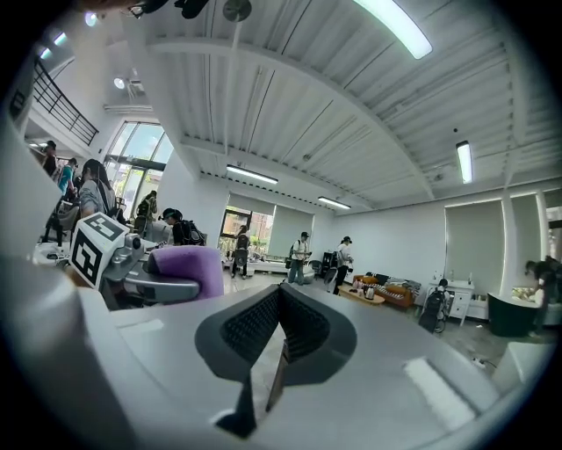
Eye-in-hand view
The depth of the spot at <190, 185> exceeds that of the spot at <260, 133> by 1.82 m.
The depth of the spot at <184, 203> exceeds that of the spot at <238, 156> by 1.23 m.
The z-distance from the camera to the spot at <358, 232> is 4.32 m.
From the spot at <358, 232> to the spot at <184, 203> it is 5.96 m.
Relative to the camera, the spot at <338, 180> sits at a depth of 3.08 m.
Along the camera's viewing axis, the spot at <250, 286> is 3.01 m out.
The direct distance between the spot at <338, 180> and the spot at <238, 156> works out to 2.38 m.
